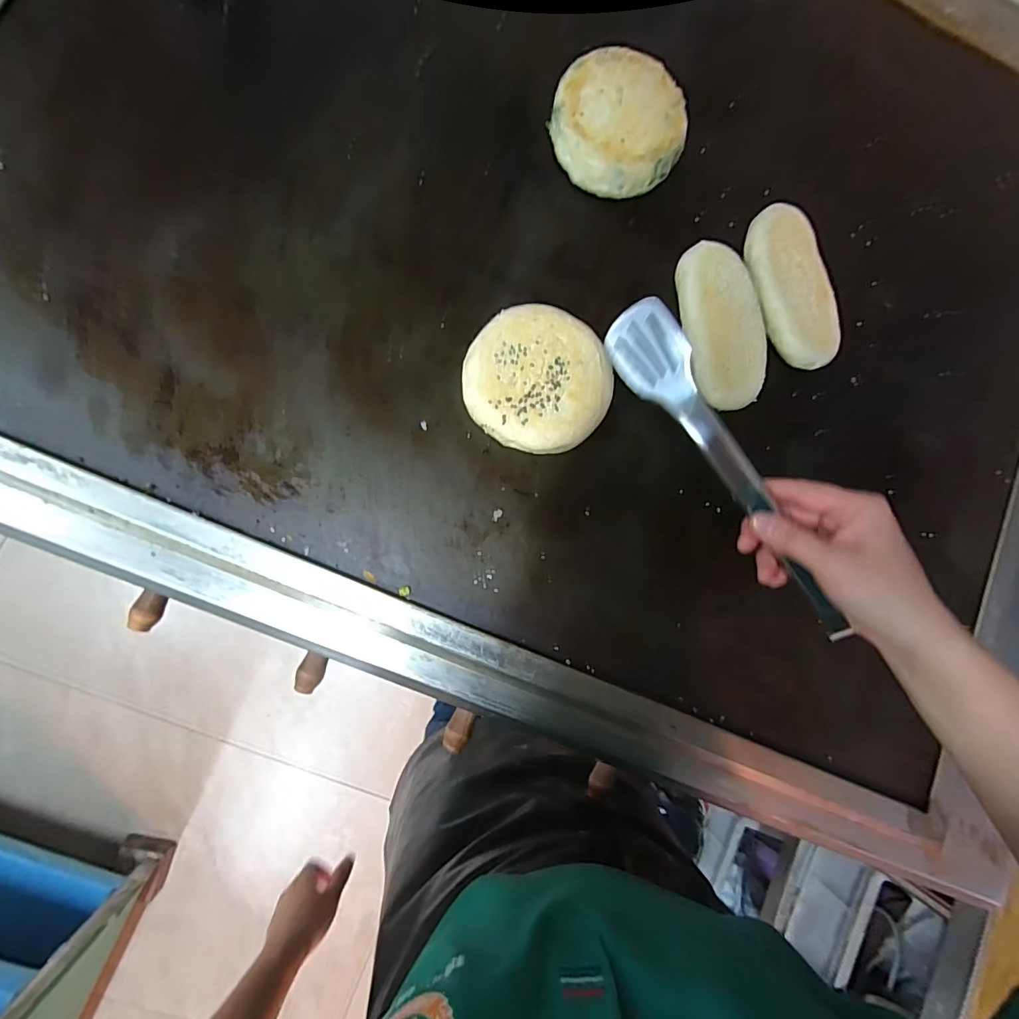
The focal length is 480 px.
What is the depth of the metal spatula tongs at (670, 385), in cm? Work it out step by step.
Opposite edges: (639, 299), (835, 641)
True size ≈ 27.7 cm
Size in pixels = √((835 - 639)² + (641 - 299)²) = 394 px
Depth = focal length × true size / size in pixels = 480 × 27.7 / 394 = 33.7 cm
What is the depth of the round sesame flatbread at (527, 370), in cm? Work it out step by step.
Opposite edges: (460, 379), (613, 379)
True size ≈ 12.7 cm
Size in pixels = 613 - 460 = 153 px
Depth = focal length × true size / size in pixels = 480 × 12.7 / 153 = 39.8 cm
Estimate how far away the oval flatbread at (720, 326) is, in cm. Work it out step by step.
Opposite edges: (702, 240), (744, 408)
True size ≈ 15.4 cm
Size in pixels = √((744 - 702)² + (408 - 240)²) = 173 px
Depth = focal length × true size / size in pixels = 480 × 15.4 / 173 = 42.7 cm
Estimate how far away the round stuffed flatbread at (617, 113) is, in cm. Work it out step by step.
Opposite edges: (617, 46), (617, 200)
True size ≈ 13.7 cm
Size in pixels = 200 - 46 = 154 px
Depth = focal length × true size / size in pixels = 480 × 13.7 / 154 = 42.7 cm
